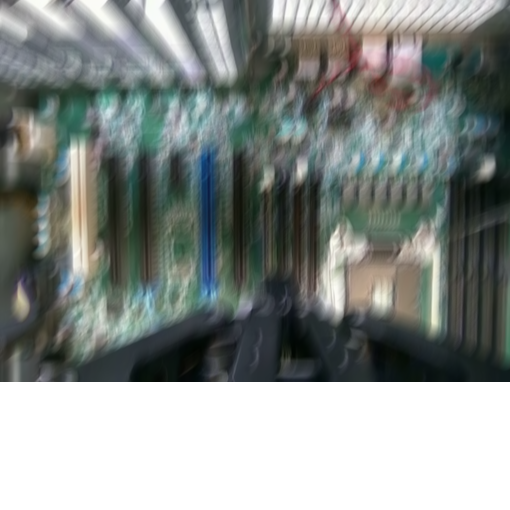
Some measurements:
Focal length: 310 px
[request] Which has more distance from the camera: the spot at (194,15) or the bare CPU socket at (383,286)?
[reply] the bare CPU socket at (383,286)
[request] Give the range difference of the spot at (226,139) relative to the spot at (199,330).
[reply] approximately 11.5 centimeters
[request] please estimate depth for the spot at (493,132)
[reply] approximately 20.0 centimeters
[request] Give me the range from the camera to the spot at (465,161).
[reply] approximately 20.2 centimeters
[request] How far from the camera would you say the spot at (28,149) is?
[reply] approximately 18.6 centimeters
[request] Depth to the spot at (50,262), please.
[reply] approximately 20.9 centimeters
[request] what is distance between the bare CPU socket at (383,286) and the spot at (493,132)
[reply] approximately 12.4 centimeters
